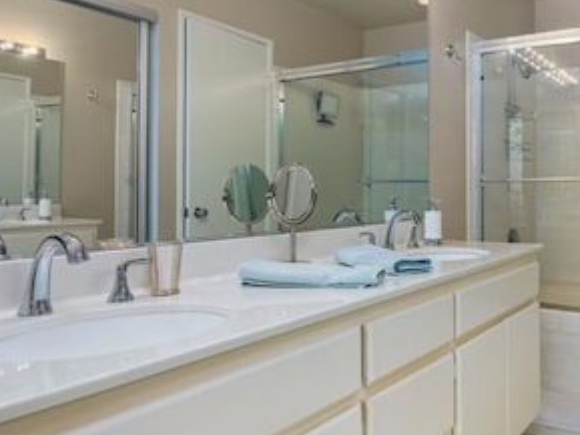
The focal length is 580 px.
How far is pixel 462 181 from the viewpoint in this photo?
291 centimetres

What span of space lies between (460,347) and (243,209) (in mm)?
774

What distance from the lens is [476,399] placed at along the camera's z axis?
69.0 inches

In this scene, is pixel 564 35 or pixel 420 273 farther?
pixel 564 35

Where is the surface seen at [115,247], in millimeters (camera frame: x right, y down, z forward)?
(-389, 67, 1495)

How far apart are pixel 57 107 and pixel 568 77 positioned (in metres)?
2.91

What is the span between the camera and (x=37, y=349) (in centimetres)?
118

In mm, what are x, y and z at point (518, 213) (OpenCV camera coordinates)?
(1374, -20, 3257)

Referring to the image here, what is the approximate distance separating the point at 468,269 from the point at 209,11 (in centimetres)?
108

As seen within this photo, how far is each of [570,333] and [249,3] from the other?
2180mm

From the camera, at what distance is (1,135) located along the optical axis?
1.34 meters

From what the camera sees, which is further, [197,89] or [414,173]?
[414,173]

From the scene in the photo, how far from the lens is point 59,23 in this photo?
1421mm

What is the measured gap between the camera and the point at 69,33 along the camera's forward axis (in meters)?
1.44

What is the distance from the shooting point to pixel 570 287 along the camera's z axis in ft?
10.4

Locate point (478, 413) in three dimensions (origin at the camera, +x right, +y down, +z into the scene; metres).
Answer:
(0.60, 0.62, 1.76)

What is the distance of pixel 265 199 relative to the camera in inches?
73.6

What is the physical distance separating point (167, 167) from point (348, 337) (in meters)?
0.69

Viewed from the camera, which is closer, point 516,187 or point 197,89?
point 197,89

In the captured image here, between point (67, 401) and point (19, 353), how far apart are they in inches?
16.2

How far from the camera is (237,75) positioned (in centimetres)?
181

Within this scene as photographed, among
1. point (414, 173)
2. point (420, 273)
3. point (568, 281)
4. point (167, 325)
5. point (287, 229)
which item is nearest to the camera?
point (167, 325)

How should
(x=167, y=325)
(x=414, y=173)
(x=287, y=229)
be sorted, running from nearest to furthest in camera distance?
(x=167, y=325) → (x=287, y=229) → (x=414, y=173)
